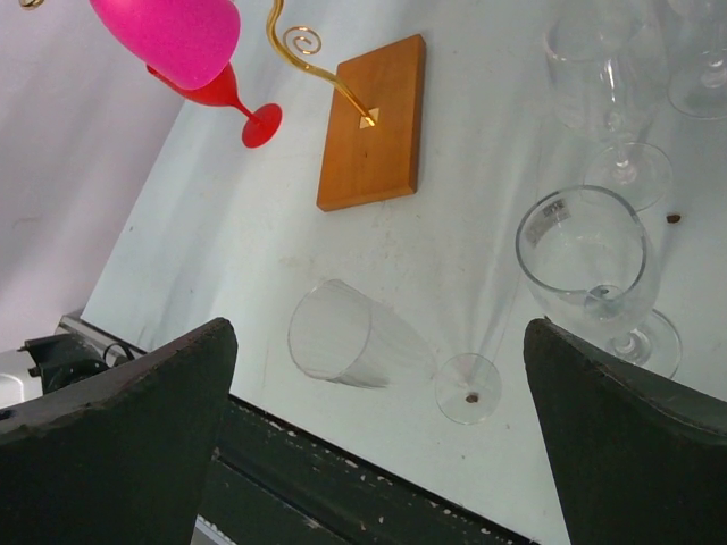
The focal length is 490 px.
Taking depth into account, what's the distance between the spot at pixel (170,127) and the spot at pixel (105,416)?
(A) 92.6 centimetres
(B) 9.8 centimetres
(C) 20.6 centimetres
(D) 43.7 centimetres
A
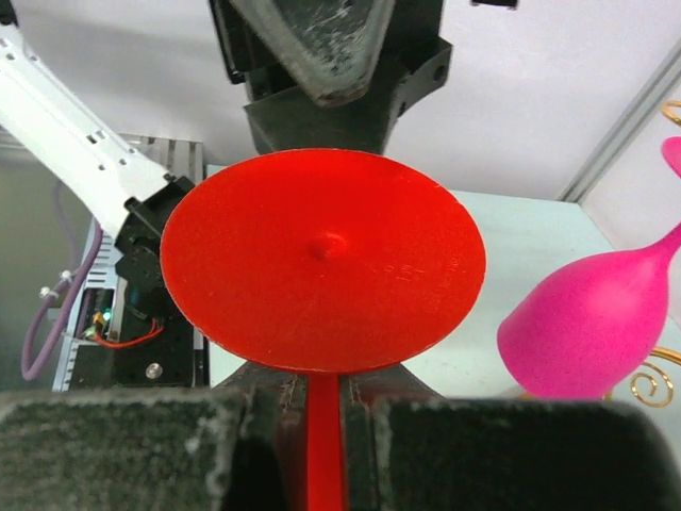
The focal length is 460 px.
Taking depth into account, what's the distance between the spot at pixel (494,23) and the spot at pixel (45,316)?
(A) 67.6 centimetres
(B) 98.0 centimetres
A
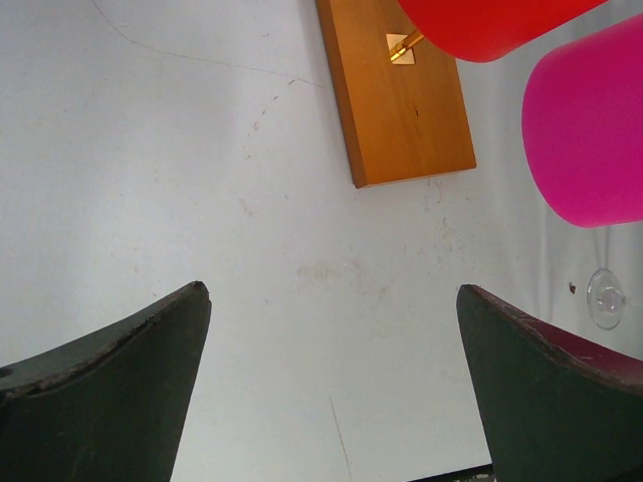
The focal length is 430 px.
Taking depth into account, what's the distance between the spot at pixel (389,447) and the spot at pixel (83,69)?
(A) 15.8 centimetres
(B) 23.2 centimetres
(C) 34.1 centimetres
C
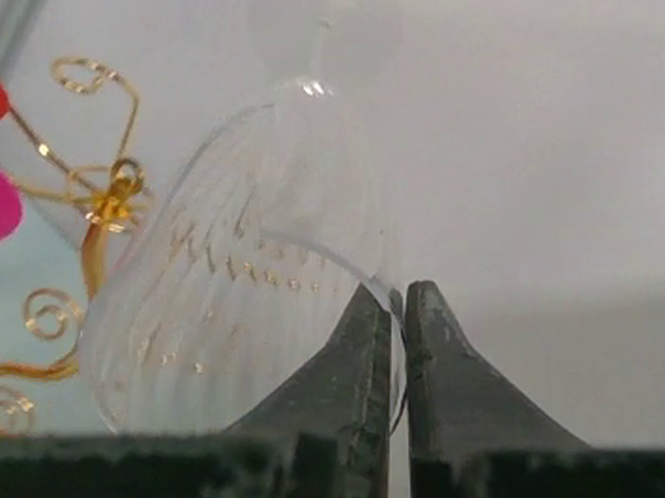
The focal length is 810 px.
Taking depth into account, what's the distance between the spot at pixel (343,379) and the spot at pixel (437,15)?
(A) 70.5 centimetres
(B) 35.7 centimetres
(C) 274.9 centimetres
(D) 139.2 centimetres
A
